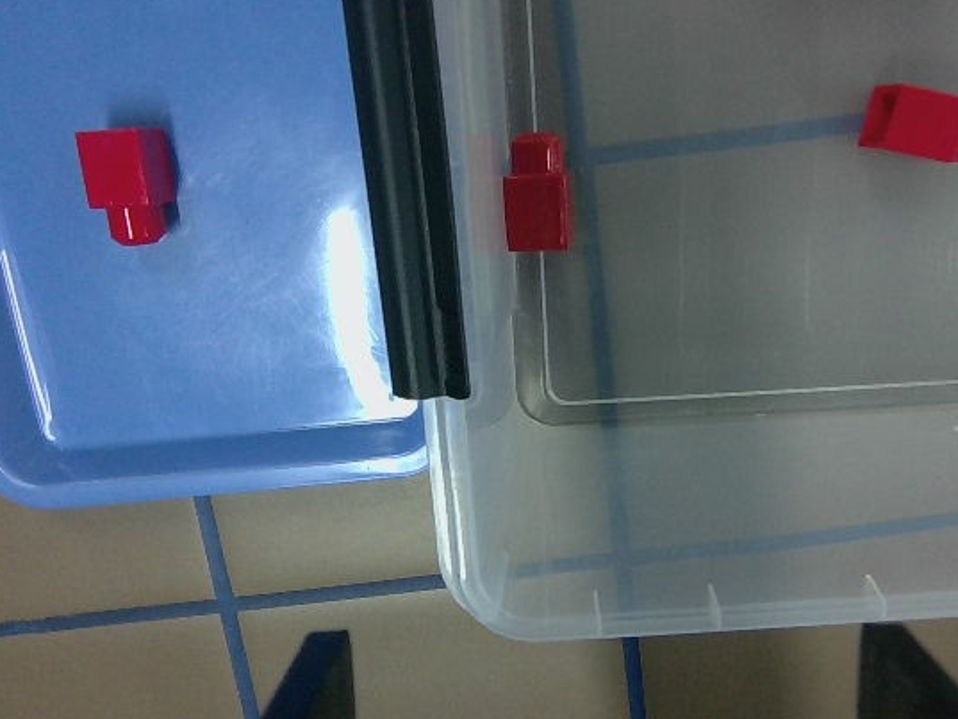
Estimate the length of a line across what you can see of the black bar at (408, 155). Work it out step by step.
True size ≈ 2.6 cm
Edge pixels: (364, 161), (446, 151)
Apparent size = sqrt((446 - 364)^2 + (161 - 151)^2) = 83 px
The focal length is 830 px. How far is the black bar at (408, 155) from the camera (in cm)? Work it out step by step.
Depth = focal length * true size / apparent size = 830 * 2.6 / 83 = 26.0 cm
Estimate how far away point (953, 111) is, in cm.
39.9
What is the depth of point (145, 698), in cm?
51.3
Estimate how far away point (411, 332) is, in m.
0.268
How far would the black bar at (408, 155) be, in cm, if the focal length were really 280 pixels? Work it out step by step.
Depth = focal length * true size / apparent size = 280 * 2.6 / 83 = 8.8 cm
